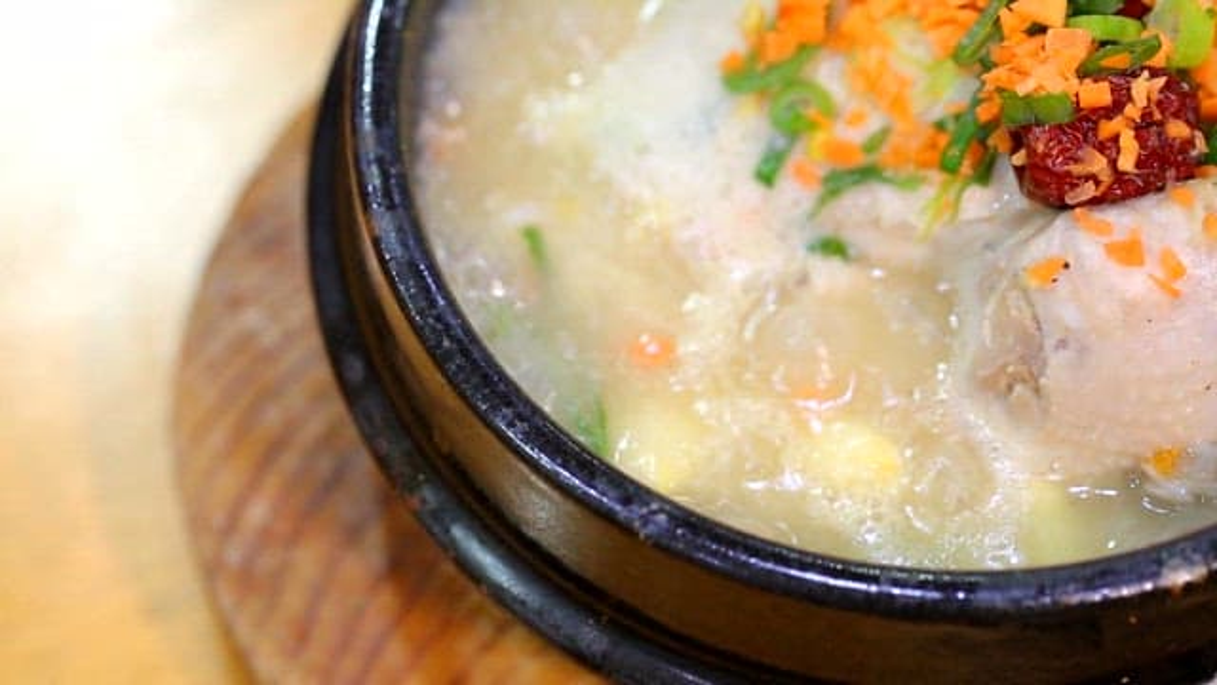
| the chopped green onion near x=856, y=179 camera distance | 376 mm. |
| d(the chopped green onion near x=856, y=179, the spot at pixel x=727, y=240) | 21 mm. |
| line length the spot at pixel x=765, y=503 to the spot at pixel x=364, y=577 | 62 mm. |
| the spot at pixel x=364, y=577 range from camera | 385 mm. |
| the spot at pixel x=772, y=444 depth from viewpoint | 368 mm. |
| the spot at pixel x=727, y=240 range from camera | 379 mm. |
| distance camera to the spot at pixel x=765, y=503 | 365 mm. |
